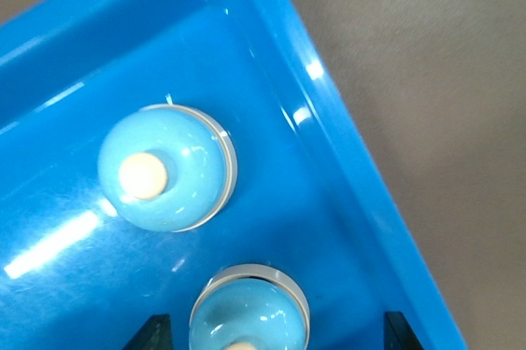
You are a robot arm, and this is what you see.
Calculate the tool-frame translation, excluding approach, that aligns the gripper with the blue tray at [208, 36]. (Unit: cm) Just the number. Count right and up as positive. (-3.6, 13.4)
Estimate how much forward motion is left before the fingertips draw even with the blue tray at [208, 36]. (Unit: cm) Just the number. 3.6
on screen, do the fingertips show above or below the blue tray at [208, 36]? below
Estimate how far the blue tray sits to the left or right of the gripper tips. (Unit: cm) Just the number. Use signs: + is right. -3.6
